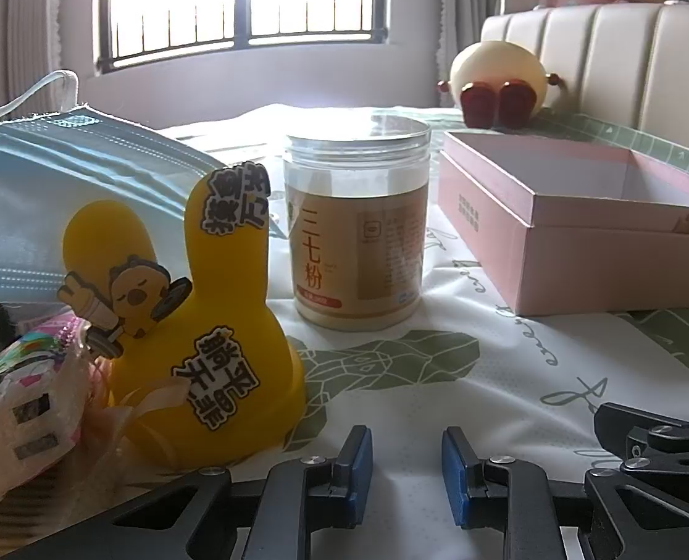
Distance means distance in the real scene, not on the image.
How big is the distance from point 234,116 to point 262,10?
21.11 inches

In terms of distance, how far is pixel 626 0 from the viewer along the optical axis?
0.988m

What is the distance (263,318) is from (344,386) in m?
0.046

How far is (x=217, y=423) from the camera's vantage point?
14.5cm

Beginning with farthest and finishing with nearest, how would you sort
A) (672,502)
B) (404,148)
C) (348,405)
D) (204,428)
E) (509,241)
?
(509,241)
(404,148)
(348,405)
(204,428)
(672,502)

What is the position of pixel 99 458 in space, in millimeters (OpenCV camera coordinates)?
(-81, 54, 127)

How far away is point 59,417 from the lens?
0.103m

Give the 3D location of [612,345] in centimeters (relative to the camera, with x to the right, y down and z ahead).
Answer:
(13.0, 3.0, 19.7)

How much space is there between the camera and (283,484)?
87 millimetres

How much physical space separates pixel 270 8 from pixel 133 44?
2.165 ft

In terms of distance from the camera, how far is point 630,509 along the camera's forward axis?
71 mm

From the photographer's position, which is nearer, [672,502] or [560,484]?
[672,502]

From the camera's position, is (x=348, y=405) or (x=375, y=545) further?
(x=348, y=405)

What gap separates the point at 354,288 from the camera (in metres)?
0.225

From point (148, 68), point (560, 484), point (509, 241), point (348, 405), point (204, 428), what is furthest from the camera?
point (148, 68)

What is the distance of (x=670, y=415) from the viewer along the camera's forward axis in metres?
0.149

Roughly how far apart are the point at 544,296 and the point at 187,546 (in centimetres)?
21.0

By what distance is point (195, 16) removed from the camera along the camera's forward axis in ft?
6.019

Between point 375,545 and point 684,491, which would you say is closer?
point 684,491

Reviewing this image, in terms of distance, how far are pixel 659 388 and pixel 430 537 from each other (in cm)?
12.7

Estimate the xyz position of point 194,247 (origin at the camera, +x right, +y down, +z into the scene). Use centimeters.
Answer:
(-5.4, -1.3, 16.0)

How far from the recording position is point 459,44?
1.905m

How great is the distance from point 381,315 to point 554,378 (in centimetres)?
9.1
